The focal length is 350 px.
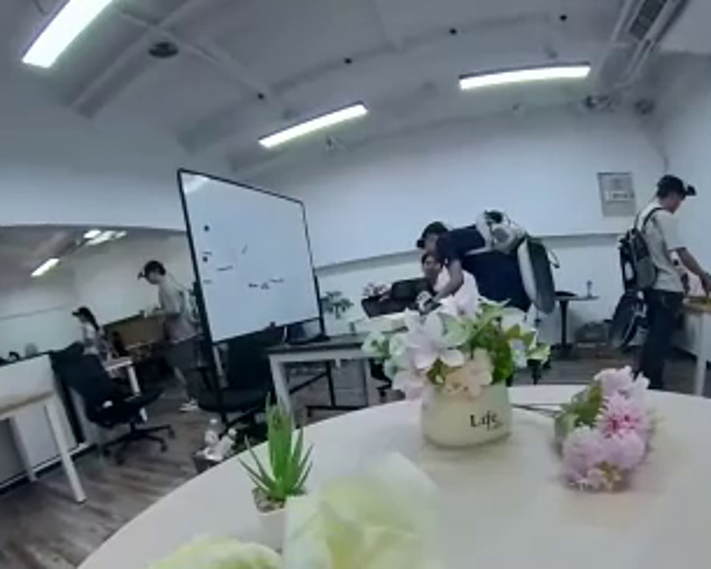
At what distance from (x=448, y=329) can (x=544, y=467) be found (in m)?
0.19

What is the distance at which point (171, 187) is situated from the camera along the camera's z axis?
4622mm

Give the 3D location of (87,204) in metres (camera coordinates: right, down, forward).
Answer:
(-2.820, -1.085, 3.385)

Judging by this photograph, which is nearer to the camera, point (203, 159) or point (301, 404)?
point (301, 404)

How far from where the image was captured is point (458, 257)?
8.169ft

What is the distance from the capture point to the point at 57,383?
8.071 ft

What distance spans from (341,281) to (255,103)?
256.1cm

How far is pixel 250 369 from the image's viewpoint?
2175 mm

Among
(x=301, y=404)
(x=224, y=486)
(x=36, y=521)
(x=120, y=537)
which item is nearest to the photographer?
(x=120, y=537)

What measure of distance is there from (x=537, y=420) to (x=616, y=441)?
0.638 ft

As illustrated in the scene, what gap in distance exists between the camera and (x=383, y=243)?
4979 mm

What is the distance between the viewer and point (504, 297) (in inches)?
92.36

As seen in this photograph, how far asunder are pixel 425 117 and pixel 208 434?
183.19 inches

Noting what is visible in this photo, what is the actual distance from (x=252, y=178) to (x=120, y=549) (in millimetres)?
5869

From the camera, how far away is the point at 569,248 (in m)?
4.37

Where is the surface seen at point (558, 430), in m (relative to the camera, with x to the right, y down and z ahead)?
(0.263, 0.164, 0.401)

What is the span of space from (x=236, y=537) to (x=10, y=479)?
337.7 cm

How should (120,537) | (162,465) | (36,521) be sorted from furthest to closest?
1. (162,465)
2. (36,521)
3. (120,537)

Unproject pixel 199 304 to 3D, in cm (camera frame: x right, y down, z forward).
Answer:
(-80.3, 7.1, 175.8)

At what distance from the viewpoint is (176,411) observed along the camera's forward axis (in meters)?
3.64

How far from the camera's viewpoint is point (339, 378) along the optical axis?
10.312 ft

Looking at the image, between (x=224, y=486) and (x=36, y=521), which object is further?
(x=36, y=521)

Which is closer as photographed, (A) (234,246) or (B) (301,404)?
(A) (234,246)
